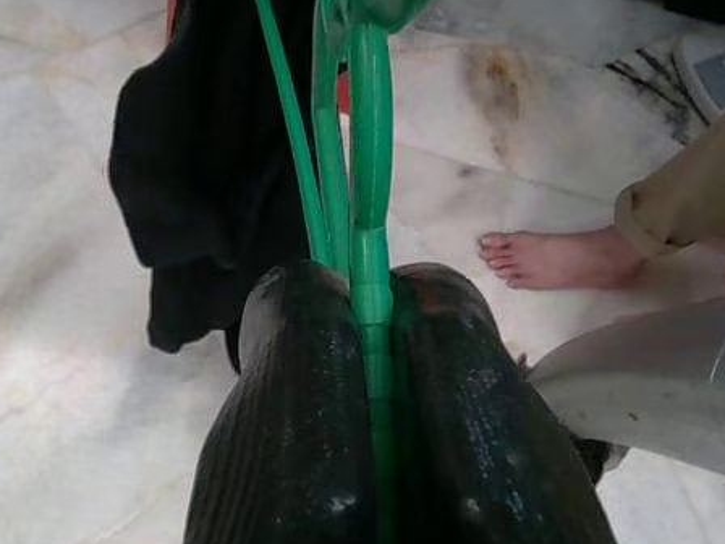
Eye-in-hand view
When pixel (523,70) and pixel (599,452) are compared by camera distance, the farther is pixel (523,70).
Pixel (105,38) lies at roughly 99.4 cm from the camera.
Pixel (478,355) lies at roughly 6.9 cm from the camera.
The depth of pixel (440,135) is 108.2 cm.
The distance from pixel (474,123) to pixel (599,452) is 72.4 cm.
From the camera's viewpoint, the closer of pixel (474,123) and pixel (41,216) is pixel (41,216).
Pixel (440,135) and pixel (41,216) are 62.3 cm apart.
